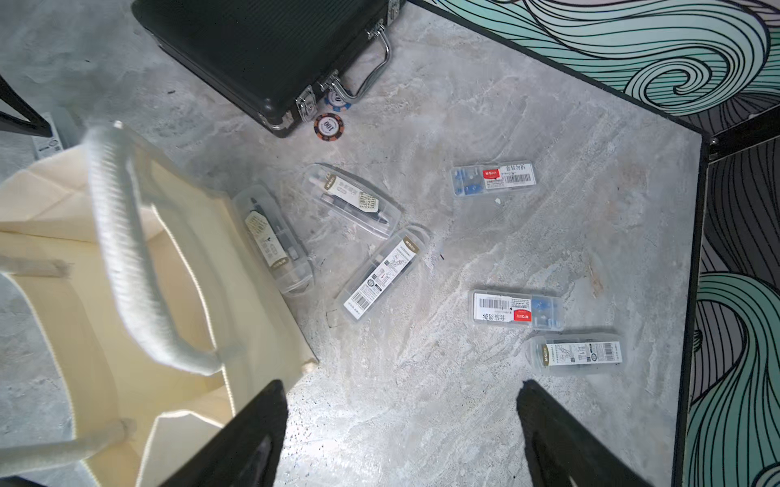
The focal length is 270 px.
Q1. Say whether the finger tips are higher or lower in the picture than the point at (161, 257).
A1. lower

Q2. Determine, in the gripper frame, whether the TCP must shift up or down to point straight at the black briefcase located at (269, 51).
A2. up

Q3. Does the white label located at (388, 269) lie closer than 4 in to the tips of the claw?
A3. no

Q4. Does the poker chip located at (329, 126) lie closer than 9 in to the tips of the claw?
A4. no

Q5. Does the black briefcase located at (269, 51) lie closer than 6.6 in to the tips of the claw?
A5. no

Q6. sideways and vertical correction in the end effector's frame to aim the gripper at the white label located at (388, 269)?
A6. left: 0.4 in, down: 3.7 in

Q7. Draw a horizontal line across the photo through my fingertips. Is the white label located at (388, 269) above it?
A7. yes

